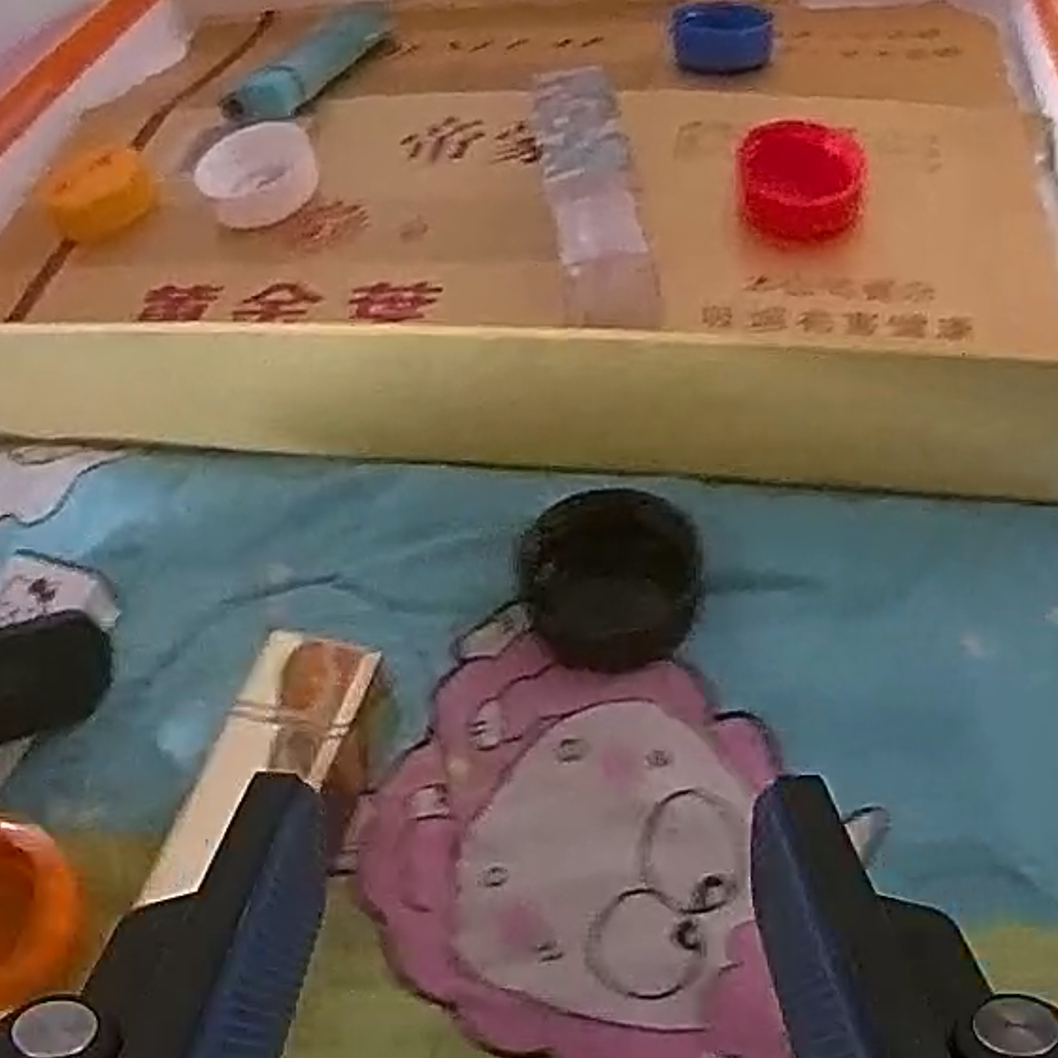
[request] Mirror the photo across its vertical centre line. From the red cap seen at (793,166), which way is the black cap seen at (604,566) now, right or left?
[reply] Right
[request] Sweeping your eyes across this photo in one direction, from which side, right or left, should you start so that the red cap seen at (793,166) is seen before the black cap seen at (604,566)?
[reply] Right
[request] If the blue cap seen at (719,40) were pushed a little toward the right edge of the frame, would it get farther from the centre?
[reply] Yes
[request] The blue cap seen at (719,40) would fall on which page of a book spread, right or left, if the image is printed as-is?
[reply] Right
